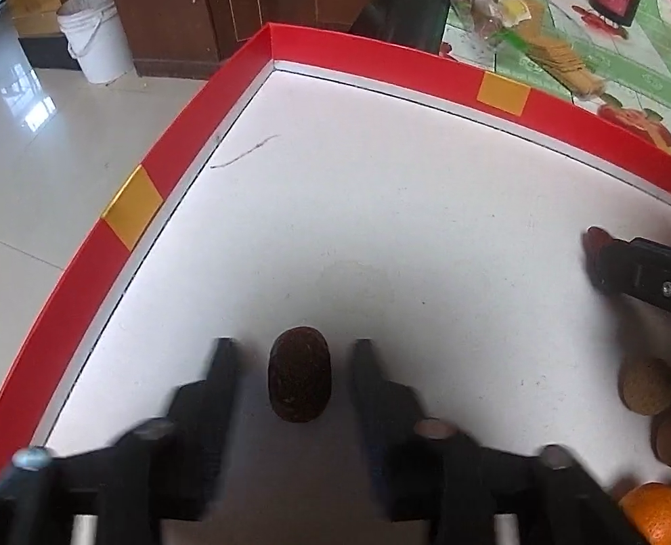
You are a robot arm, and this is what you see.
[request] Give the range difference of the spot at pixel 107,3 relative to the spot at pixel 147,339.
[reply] 105.6 centimeters
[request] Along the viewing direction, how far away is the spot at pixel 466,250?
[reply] 15.6 centimeters
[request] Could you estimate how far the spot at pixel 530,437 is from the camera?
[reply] 12.3 centimeters
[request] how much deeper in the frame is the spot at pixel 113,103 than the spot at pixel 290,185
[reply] 120.3 centimeters
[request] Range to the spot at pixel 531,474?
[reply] 6.6 centimeters
